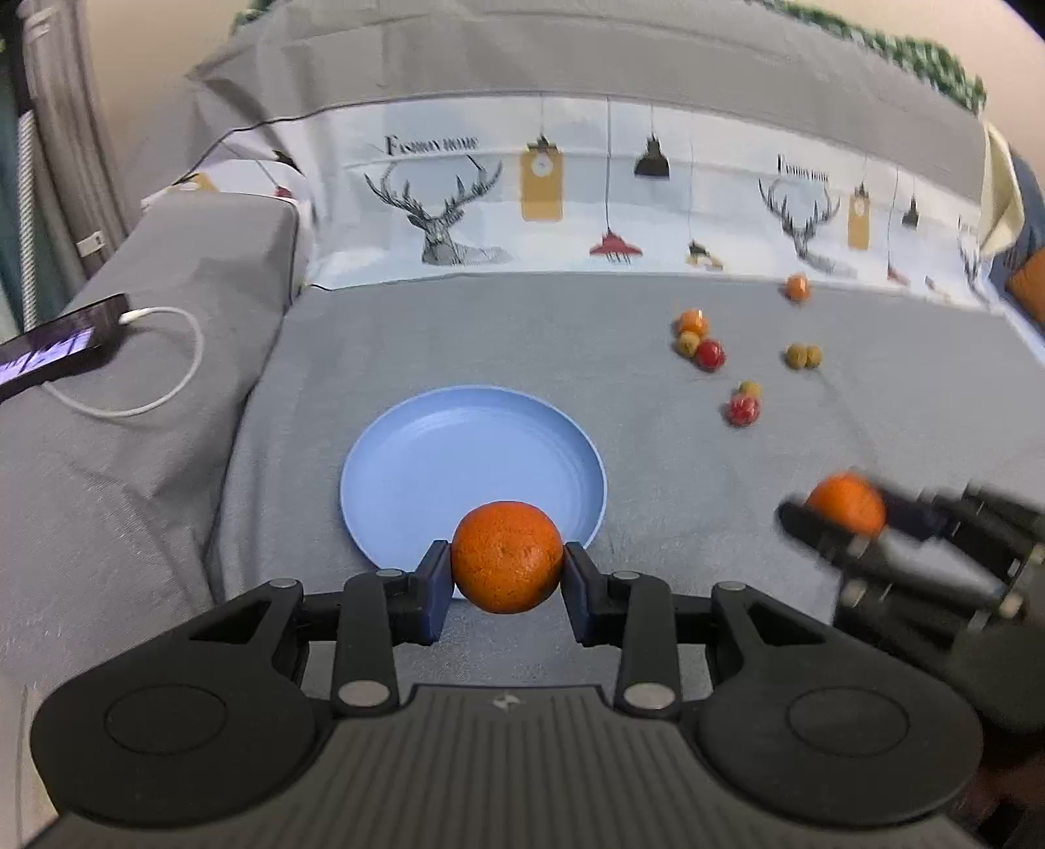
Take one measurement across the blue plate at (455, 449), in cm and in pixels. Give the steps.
Physical size ~ 19.9 cm
Opposite edges: (340, 491), (598, 454)
Size in pixels = sqrt((598 - 340)**2 + (491 - 454)**2) = 261 px
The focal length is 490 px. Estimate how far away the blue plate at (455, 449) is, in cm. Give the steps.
Depth = focal length * physical size / size in pixels = 490 * 19.9 / 261 = 37.4 cm
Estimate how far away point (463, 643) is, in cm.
29.4
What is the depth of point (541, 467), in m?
0.39
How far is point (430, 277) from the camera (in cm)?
59.8
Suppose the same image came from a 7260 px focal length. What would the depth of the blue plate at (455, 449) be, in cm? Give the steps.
Depth = focal length * physical size / size in pixels = 7260 * 19.9 / 261 = 553.5 cm
